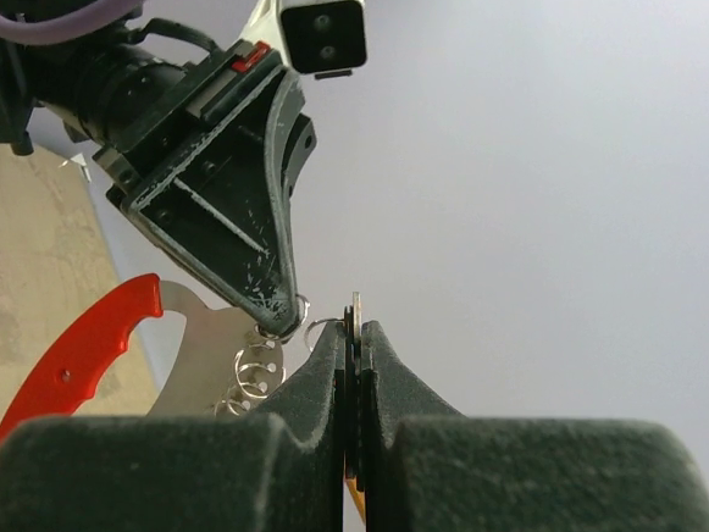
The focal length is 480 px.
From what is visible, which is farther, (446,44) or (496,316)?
(446,44)

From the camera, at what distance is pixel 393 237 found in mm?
755

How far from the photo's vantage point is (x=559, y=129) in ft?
2.354

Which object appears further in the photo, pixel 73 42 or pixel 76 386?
pixel 73 42

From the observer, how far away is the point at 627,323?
2.129ft

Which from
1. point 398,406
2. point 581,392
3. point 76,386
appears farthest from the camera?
point 581,392

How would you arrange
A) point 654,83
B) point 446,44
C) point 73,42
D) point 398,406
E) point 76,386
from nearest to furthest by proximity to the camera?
1. point 398,406
2. point 76,386
3. point 73,42
4. point 654,83
5. point 446,44

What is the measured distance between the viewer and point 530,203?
0.710 metres

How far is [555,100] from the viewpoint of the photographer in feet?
2.385

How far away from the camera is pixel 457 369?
2.289 feet

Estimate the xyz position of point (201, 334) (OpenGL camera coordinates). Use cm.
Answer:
(-6.5, -2.9, -20.4)

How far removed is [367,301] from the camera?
2.450 feet

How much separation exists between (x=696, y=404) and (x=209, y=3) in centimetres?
91.5

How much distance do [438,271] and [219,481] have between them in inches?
27.96

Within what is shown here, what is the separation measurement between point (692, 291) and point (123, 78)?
70.6 centimetres

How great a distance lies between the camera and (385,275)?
0.748m

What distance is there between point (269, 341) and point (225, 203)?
0.205 feet

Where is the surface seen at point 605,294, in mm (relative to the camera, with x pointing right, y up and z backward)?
(351, -40, -662)

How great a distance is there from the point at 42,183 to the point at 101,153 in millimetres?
692

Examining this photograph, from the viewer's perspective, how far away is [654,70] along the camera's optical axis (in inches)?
27.48

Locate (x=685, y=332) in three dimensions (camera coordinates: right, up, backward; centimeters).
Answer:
(44.2, -8.9, -62.8)

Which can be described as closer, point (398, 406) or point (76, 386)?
point (398, 406)

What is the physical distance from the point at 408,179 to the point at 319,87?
235 mm
